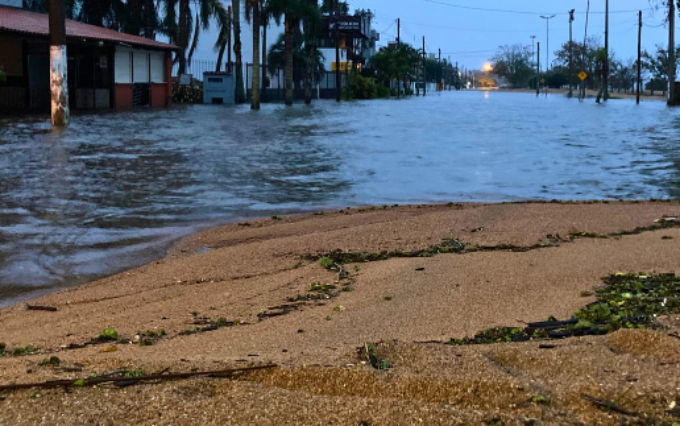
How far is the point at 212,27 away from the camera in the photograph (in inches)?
2959

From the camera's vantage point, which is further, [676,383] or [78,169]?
[78,169]

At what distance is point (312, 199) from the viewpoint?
41.5 ft

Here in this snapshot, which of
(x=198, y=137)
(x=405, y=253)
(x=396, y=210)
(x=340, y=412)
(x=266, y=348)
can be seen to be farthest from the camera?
(x=198, y=137)

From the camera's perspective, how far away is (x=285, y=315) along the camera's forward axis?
17.1 ft

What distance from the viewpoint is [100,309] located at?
5.99m

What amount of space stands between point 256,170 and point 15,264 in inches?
320

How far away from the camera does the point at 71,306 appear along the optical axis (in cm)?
626

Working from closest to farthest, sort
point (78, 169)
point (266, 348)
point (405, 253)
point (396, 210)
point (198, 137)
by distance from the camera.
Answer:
point (266, 348) < point (405, 253) < point (396, 210) < point (78, 169) < point (198, 137)

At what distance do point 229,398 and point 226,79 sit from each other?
1927 inches

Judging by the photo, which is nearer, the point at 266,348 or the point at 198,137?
the point at 266,348

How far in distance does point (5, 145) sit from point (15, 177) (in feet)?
16.7

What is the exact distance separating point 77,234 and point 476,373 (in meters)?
7.13

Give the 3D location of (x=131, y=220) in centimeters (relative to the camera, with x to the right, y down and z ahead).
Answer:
(-239, 9, 1059)

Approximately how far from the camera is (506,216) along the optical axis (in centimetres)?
931

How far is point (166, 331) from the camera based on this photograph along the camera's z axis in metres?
4.98

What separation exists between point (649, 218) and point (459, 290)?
4.29 m

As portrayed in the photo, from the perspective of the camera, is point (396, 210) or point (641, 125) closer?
point (396, 210)

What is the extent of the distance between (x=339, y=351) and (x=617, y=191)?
10.2 m

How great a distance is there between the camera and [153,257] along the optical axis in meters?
8.53

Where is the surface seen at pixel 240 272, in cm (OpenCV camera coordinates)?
(-76, 46, 700)

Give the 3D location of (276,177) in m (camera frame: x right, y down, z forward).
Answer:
(-1.06, -0.59, 15.19)

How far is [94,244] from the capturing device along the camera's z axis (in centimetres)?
916
